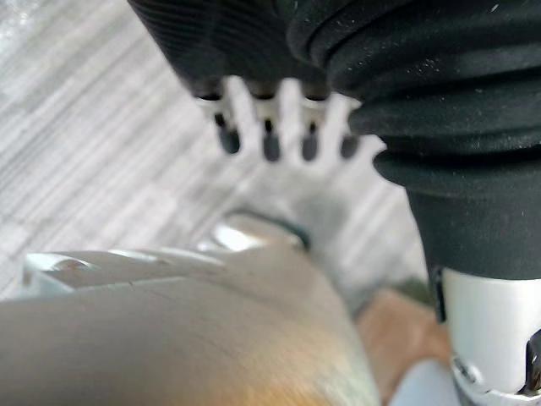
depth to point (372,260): 59 cm
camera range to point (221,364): 9 cm
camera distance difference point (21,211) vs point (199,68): 38 cm
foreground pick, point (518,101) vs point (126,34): Point (518,101)
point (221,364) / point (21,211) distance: 61 cm
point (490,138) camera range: 5 cm
